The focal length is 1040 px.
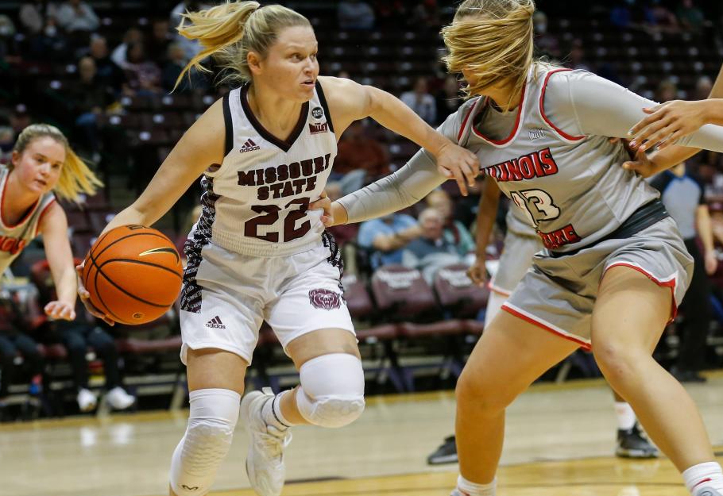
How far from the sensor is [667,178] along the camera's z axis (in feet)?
28.1

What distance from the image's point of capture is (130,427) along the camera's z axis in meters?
7.94

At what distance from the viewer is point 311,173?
12.5 feet

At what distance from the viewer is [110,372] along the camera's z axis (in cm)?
851

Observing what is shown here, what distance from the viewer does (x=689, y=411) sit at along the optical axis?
10.3ft

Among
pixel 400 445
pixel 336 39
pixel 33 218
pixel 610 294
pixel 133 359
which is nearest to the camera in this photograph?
pixel 610 294

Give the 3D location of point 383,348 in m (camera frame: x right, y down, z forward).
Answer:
(0.21, 0.96, 9.95)

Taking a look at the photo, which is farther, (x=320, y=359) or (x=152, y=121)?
(x=152, y=121)

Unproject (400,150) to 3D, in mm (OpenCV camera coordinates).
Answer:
(477, -1184, 12623)

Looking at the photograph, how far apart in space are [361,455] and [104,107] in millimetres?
7247

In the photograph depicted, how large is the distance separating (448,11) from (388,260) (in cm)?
956

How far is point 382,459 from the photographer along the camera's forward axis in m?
6.17

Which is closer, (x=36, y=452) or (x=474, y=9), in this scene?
(x=474, y=9)

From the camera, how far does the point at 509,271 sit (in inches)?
226

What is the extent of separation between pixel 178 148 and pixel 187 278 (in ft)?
1.87

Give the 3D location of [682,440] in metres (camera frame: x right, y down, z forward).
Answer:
(0.96, 0.57, 3.10)

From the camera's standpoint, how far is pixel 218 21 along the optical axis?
3.79 m

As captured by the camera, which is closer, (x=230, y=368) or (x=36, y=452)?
(x=230, y=368)

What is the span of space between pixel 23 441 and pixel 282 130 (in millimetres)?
4612

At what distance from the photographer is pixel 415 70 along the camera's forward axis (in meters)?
15.2

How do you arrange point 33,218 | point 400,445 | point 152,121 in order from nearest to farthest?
point 33,218, point 400,445, point 152,121

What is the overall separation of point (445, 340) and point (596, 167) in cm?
606

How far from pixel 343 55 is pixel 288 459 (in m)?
9.50
